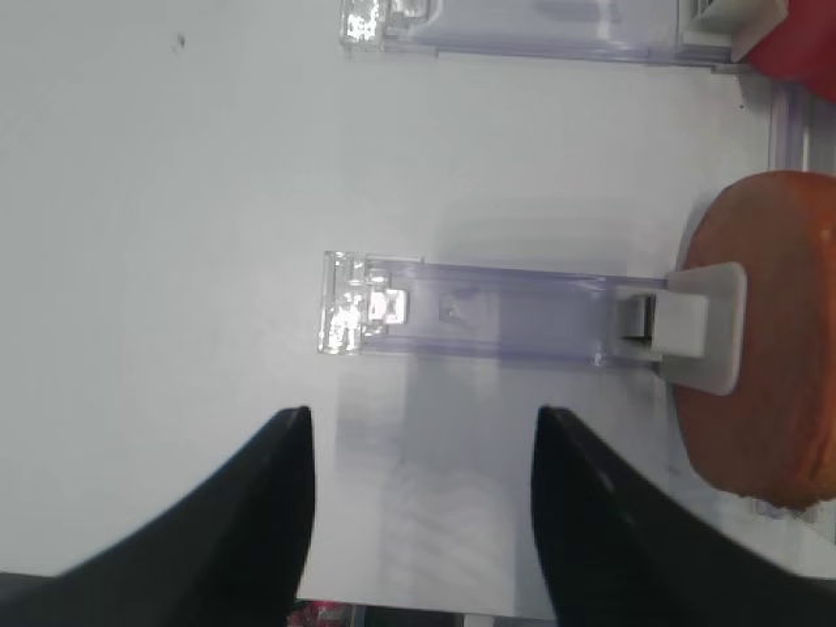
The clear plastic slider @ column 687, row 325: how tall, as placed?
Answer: 5.9 centimetres
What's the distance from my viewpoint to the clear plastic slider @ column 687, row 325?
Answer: 19.6 centimetres
